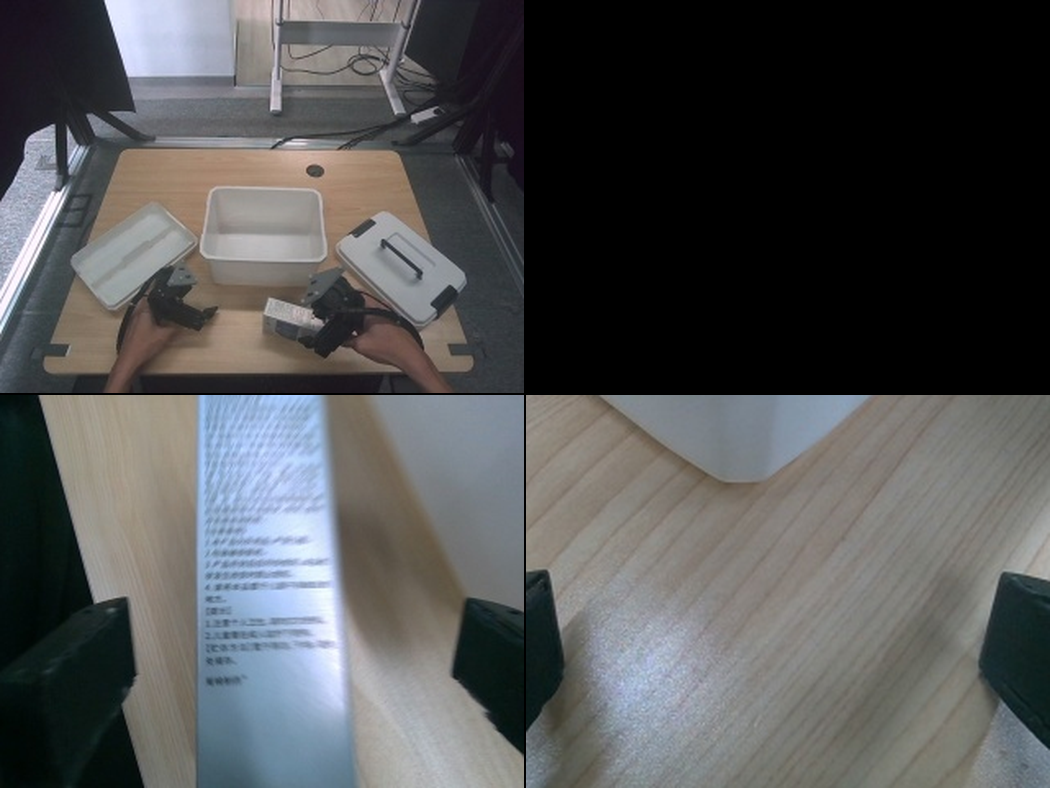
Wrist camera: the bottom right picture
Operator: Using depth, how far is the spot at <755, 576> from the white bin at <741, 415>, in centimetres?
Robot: 4.0 cm
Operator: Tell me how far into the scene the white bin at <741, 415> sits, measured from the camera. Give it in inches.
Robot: 3.2 in
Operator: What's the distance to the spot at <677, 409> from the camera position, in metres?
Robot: 0.086 m
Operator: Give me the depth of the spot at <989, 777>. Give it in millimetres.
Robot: 96 mm
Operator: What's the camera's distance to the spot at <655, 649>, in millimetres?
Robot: 97 mm
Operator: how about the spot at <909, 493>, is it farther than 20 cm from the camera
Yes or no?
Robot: no
